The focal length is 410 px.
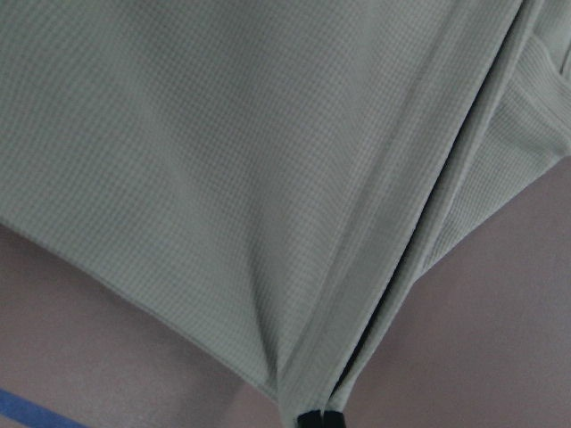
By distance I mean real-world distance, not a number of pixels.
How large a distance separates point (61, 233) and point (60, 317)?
0.040 meters

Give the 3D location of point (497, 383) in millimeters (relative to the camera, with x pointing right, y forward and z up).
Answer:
(122, 237, -99)

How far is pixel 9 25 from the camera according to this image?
0.130 m

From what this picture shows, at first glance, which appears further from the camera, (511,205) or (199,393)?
(511,205)

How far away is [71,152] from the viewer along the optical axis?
0.143m

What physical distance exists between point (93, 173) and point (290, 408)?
113mm

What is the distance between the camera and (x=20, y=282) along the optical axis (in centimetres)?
15.8

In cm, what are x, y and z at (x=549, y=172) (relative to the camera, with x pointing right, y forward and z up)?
(13.6, 21.3, 2.1)

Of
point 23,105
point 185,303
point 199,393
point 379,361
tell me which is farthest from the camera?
point 379,361

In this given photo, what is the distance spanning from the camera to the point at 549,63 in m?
0.199

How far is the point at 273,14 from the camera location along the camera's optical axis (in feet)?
0.478

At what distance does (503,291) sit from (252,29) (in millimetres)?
185

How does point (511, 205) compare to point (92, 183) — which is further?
point (511, 205)

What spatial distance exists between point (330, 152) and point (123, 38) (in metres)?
0.084

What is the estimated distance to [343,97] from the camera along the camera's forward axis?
15.7 centimetres

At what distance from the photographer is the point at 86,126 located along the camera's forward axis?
143 mm

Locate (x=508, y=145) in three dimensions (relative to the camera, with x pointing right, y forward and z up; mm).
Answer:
(110, 204, 33)

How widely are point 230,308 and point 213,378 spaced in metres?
0.044

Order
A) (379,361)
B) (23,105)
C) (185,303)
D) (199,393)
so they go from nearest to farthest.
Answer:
(23,105) < (185,303) < (199,393) < (379,361)

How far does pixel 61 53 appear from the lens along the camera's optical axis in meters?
0.136

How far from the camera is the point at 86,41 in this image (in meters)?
0.138

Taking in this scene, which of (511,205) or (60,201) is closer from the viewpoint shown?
(60,201)
